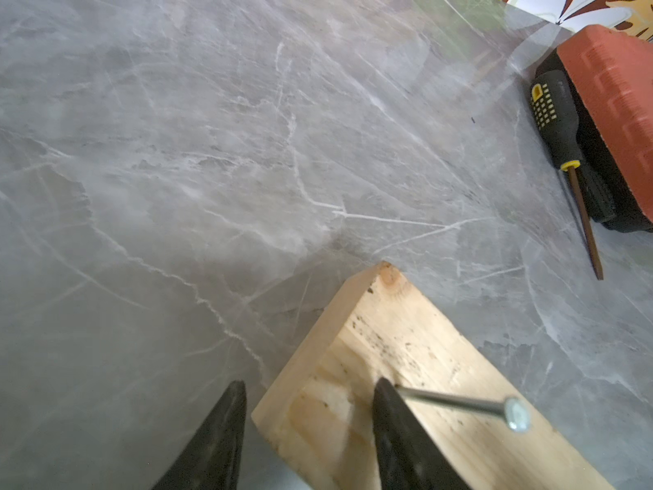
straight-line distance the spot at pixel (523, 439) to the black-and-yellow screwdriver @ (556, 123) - 11 in
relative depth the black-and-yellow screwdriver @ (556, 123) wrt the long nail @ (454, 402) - 8 in
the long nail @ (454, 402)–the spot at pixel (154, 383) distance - 4 in
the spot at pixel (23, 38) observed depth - 5 in
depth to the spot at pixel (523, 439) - 5 in
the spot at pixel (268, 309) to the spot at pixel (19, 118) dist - 6 in
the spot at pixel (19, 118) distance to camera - 5 in
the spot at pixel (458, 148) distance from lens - 9 in
